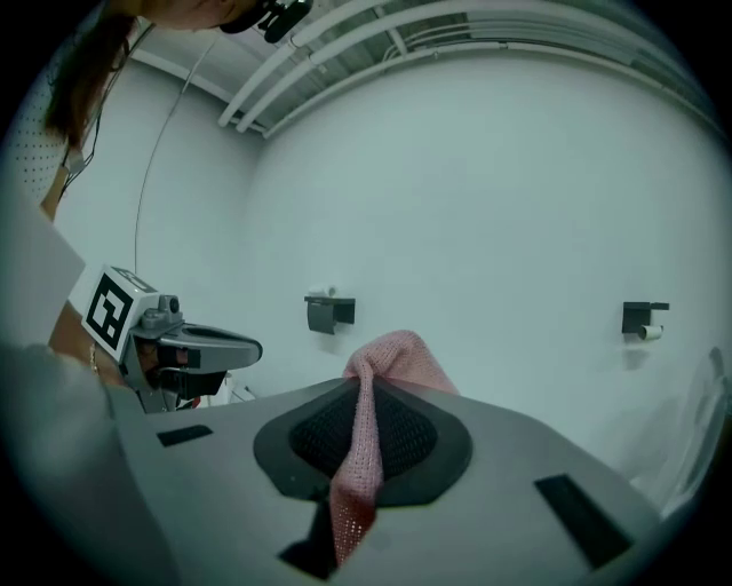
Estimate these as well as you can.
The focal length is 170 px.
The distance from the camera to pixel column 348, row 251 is 69.4 centimeters.
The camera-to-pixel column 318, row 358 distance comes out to 73.9 centimeters.
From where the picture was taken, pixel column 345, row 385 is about 9.5 centimeters away.
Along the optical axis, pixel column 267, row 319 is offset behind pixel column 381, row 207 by 32.1 centimeters.
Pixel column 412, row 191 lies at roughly 57.7 centimeters from the camera.
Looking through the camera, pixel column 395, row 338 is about 11.9 centimeters away.
